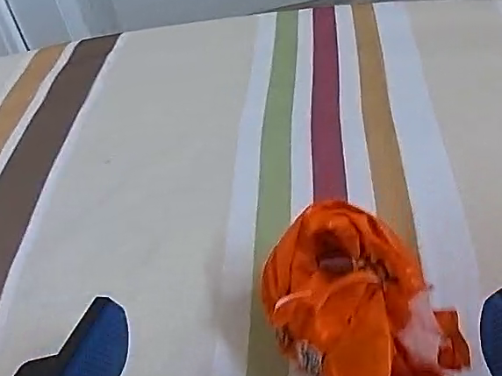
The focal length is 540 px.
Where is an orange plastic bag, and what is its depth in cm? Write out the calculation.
Position in the image: (346, 296)
Edges: (308, 370), (416, 261)
Span in pixels = √((416 − 308)² + (370 − 261)²) = 153 px
Physical span ≈ 3.8 cm
Depth = focal length × physical span ÷ span in pixels = 540 × 3.8 ÷ 153 = 13.4 cm
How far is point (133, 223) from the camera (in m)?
0.192
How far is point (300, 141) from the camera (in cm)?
21.3
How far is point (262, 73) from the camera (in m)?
0.252
